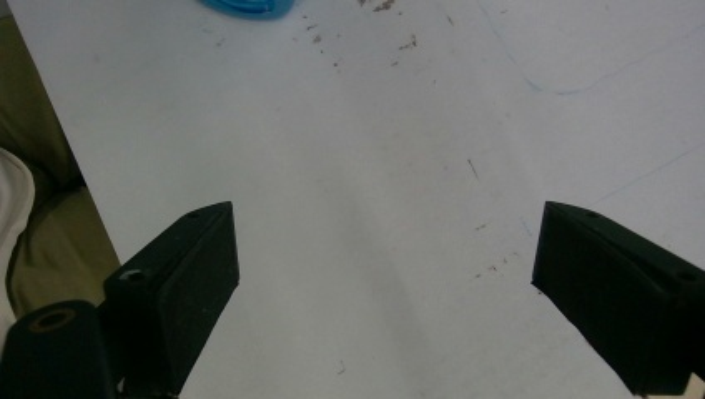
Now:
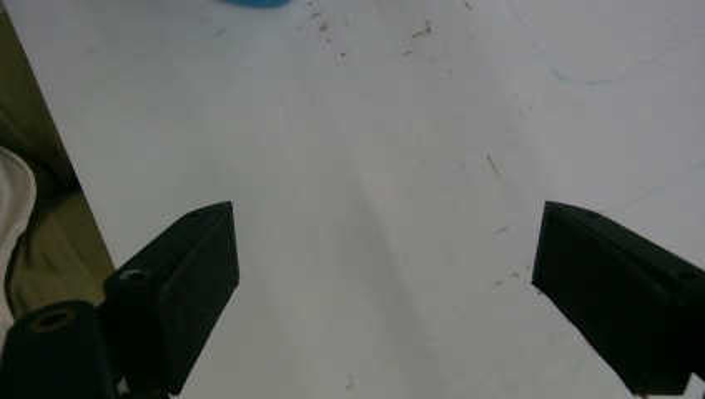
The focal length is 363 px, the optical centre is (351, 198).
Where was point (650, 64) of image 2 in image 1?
[615, 76]
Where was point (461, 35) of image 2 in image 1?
[444, 48]
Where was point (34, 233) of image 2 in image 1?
[33, 232]
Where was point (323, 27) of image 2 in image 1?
[317, 39]
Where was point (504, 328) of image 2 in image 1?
[483, 317]
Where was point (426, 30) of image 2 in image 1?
[412, 43]
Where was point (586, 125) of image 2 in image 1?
[557, 131]
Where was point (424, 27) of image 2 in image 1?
[411, 40]
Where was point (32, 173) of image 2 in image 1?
[30, 174]
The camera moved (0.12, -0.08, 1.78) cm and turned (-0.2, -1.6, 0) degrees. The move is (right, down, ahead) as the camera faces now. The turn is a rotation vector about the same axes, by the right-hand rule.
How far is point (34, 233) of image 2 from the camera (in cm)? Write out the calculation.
In image 1: (33, 232)
Lens distortion: small
Corrected for the turn = (33, 232) rotated by (0.2, 1.6, 0) degrees = (51, 230)
Disparity in x = 51 - 34 = 17 px
Pixels from centre = 51 - 351 = -300 px
Depth = (focal length · move right - pixels from centre · move ahead) / disparity = (363 · 0.12 - (-300) · 1.78) / 17 = (43.56 - (-534)) / 17 = 577.56 / 17 = 34.0 cm
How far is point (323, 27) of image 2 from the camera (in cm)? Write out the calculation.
In image 1: (317, 39)
Lens distortion: small
Corrected for the turn = (317, 39) rotated by (0.2, 1.6, 0) degrees = (327, 38)
Disparity in y = 38 - 27 = 11 px
Pixels from centre = 38 - 198 = -160 px
Depth = (focal length · move down - pixels from centre · move ahead) / disparity = (363 · (-0.08) - (-160) · 1.78) / 11 = (-29.04 - (-284.8)) / 11 = 255.76 / 11 = 23.3 cm
